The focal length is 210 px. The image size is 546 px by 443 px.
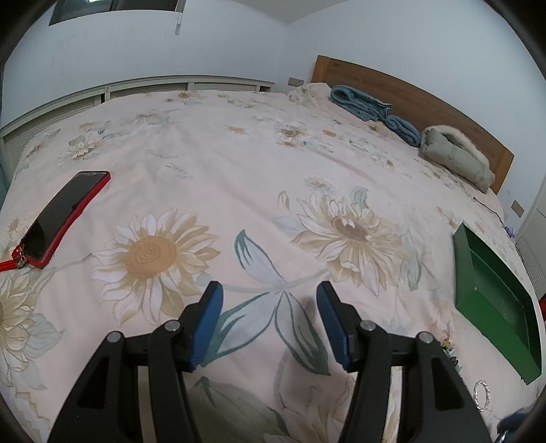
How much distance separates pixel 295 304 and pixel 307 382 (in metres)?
0.053

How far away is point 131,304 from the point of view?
10.4cm

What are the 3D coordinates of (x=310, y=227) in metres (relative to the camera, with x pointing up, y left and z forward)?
(0.002, -0.038, 0.198)

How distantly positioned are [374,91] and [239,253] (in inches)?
69.96

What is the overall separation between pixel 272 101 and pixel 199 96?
41.0 cm

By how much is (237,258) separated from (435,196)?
0.543 metres

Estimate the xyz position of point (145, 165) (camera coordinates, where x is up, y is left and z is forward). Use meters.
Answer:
(0.085, 0.166, 0.233)

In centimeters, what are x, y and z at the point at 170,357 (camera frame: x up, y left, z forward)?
(-4.3, 3.4, 5.5)

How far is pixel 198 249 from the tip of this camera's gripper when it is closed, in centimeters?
6.0

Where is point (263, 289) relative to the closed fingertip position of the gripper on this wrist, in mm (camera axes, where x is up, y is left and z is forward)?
(-5, 4, 6)

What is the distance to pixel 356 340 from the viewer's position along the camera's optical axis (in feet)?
0.225

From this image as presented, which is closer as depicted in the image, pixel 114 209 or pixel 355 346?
pixel 355 346

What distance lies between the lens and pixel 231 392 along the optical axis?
3.23 inches

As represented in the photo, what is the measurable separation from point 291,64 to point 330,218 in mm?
2102

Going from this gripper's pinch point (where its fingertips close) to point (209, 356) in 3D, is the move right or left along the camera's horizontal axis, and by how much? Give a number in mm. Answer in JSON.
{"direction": "left", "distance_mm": 33}

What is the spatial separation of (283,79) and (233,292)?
87.74 inches

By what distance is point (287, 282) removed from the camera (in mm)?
145

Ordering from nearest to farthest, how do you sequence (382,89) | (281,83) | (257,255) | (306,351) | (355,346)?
(355,346)
(306,351)
(257,255)
(382,89)
(281,83)

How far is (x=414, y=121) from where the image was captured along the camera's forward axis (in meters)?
1.156

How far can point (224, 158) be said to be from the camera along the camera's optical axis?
11.08 inches

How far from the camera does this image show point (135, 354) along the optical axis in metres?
0.058

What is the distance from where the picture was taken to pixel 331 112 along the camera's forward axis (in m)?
1.095

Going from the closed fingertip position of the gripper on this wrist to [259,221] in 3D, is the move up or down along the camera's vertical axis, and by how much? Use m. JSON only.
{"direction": "up", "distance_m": 0.042}

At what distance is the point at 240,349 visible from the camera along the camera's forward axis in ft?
0.334

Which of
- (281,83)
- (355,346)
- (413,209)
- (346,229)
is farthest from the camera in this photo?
(281,83)

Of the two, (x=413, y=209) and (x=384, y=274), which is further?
(x=413, y=209)
